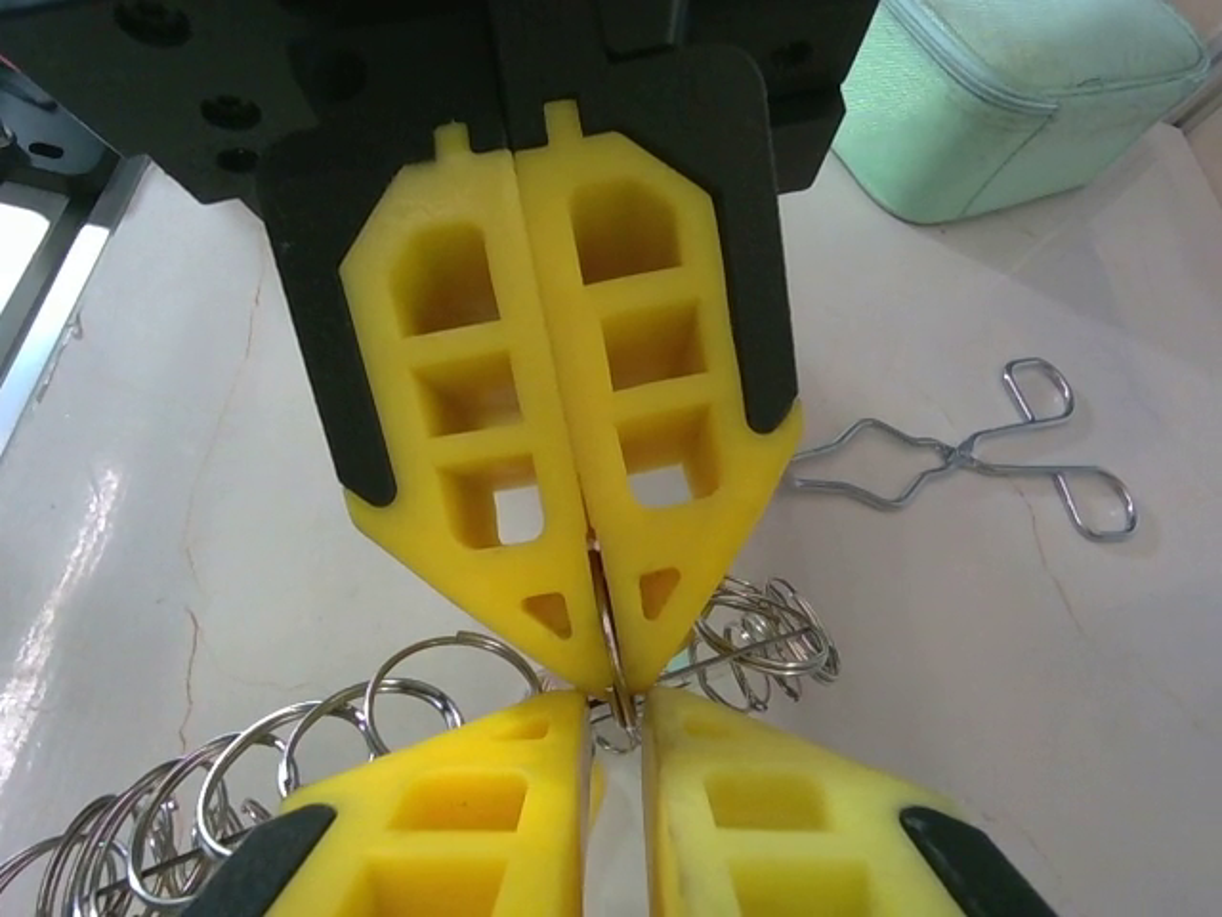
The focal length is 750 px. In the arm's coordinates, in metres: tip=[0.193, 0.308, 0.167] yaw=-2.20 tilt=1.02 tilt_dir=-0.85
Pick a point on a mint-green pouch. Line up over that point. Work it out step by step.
Mint-green pouch: at (986, 106)
Where the gripper would land: (438, 812)
Gap right in the image ≈ 0.225 m
Gap up in the image ≈ 0.323 m
Image right, in the arm's axes = (cos(yaw), sin(yaw)) = (cos(-2.20), sin(-2.20)) = (-0.589, -0.808)
Image up, in the arm's axes = (-sin(yaw), cos(yaw)) = (0.808, -0.589)
Move = gap right × image right + gap up × image up = 0.225 × (-0.589, -0.808) + 0.323 × (0.808, -0.589) = (0.128, -0.372) m
Goal = tip + move = (0.193, 0.308) + (0.128, -0.372) = (0.321, -0.064) m
Distance to move = √(0.128² + (-0.372)²) = 0.393 m
Already lined up (within 0.02 m)? 0.393 ≥ 0.02, so no
